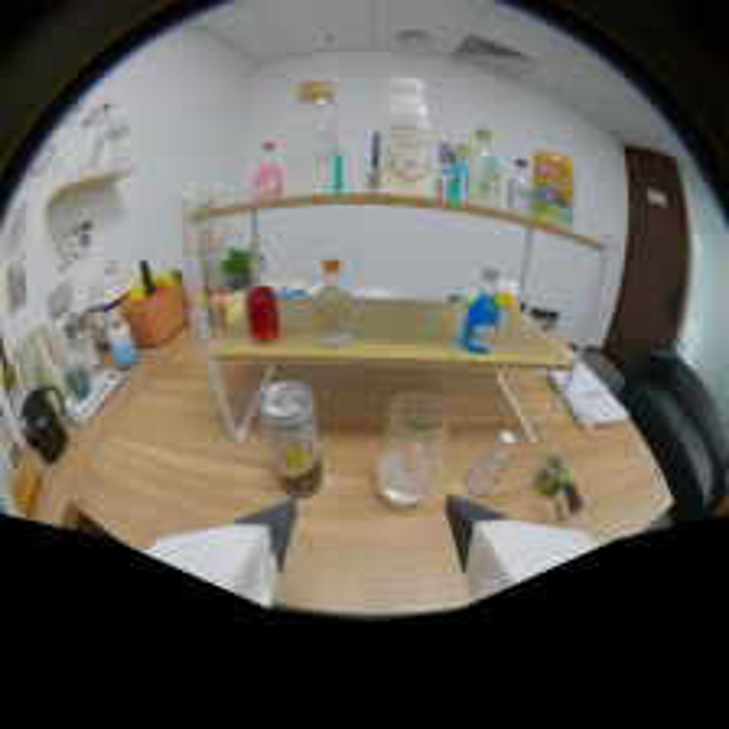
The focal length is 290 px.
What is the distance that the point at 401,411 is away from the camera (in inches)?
11.80

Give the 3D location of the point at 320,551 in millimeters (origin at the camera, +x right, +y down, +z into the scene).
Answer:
(-49, 205, 264)

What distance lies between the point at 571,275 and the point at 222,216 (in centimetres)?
269.9

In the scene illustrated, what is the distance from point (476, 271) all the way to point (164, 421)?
2187 millimetres

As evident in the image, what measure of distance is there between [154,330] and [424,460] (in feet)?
2.488

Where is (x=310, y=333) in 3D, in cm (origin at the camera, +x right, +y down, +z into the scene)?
(-6.8, -4.2, 35.6)

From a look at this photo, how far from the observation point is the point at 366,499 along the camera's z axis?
0.328 metres

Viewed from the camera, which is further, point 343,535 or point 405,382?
point 405,382

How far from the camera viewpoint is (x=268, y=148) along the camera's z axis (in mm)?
288

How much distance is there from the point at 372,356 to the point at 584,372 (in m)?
0.595

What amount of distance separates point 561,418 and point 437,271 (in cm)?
179.4

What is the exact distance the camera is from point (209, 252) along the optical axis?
51.21 inches

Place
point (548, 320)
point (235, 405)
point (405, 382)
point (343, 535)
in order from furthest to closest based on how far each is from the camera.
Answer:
point (548, 320), point (405, 382), point (235, 405), point (343, 535)

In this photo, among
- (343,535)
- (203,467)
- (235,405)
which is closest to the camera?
(343,535)

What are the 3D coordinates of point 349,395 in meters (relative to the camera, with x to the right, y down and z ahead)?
(-0.027, 0.052, 0.507)

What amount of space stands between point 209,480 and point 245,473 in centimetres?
5.5

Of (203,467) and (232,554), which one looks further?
(203,467)

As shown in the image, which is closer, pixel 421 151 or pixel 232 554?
pixel 232 554

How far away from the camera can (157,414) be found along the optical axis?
0.427m

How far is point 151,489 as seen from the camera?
293 mm

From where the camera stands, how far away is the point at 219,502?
30.2 centimetres

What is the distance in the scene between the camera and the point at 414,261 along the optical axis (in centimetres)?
200.2

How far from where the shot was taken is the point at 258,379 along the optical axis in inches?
21.26
